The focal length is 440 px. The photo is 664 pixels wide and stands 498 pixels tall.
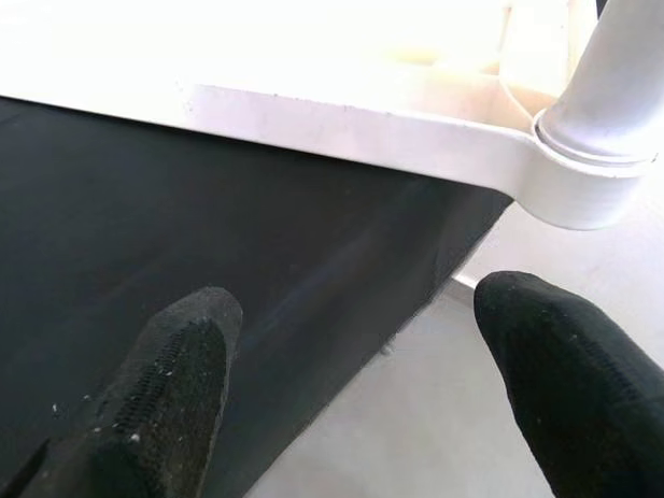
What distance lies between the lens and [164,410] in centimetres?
6.3

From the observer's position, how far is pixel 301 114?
0.234 m

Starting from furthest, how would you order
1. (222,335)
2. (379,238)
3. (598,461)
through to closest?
1. (379,238)
2. (222,335)
3. (598,461)

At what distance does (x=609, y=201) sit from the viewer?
0.618 feet

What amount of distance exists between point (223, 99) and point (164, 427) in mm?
218

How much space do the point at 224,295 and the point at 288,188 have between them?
0.151m

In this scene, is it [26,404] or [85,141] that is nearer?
[26,404]

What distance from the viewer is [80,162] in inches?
10.69

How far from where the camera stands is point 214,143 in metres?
0.272

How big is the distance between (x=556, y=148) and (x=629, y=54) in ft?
0.142

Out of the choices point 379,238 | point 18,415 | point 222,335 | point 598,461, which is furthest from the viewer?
point 379,238

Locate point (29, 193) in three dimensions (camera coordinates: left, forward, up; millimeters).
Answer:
(177, 255, 33)

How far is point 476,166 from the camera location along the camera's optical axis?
0.699 ft

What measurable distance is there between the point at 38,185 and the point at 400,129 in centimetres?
21.4

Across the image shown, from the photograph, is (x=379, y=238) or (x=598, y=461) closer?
(x=598, y=461)

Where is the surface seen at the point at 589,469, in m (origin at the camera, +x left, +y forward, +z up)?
(-0.038, 0.064, -0.032)

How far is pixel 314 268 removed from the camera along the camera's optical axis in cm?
20.8

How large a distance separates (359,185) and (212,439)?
175mm

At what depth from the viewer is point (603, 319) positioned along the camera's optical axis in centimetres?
7.2

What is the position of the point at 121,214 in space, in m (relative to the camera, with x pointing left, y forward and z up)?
(0.114, 0.238, 0.019)

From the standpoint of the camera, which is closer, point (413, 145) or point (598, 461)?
point (598, 461)

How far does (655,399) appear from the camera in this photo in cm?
5.8
